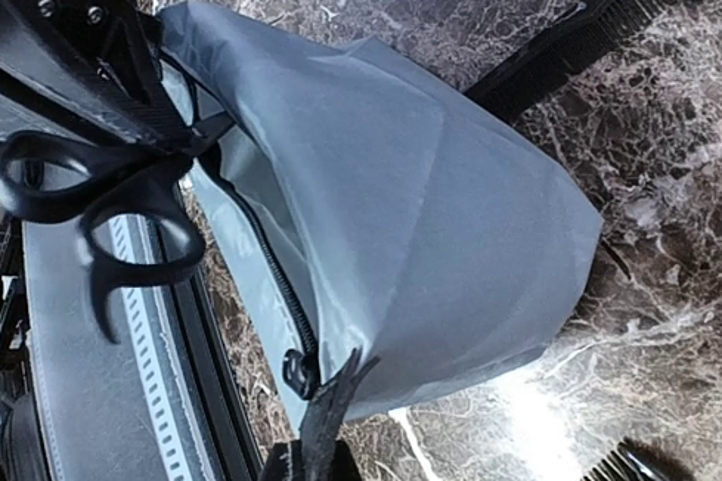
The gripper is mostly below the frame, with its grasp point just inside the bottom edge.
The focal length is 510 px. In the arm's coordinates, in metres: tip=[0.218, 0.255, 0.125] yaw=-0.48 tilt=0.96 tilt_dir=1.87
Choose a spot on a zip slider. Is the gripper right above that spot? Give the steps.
Zip slider: at (300, 368)
Going straight down, the gripper lands at: (526, 379)
Gap right in the picture ≈ -0.003 m
Gap up in the picture ≈ 0.020 m
Picture right, in the arm's axes = (cos(yaw), sin(yaw)) = (cos(-0.48), sin(-0.48)) = (0.887, -0.462)
Picture up, in the arm's axes = (-sin(yaw), cos(yaw)) = (0.462, 0.887)
Move = gap right × picture right + gap up × picture up = -0.003 × (0.887, -0.462) + 0.020 × (0.462, 0.887) = (0.007, 0.019) m
Target = tip + move = (0.218, 0.255) + (0.007, 0.019) = (0.225, 0.274) m
Distance to move = √(0.007² + 0.019²) = 0.02025 m
Lined up (within 0.02 m)? 0.02025 ≥ 0.02, so no
